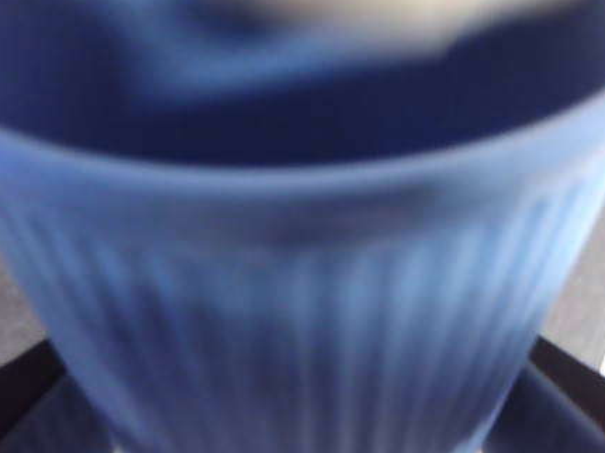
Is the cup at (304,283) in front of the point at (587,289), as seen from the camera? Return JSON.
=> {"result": true}
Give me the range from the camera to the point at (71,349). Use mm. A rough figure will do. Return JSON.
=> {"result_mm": 70}
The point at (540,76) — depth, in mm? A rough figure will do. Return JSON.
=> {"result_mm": 91}
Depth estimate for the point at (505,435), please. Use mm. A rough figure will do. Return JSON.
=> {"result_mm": 98}
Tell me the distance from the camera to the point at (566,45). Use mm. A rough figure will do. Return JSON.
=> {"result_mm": 86}
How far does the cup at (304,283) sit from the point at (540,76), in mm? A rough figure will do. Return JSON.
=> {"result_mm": 58}
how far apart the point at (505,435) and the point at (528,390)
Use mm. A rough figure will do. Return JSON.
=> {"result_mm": 11}
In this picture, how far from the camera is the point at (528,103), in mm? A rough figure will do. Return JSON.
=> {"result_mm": 95}
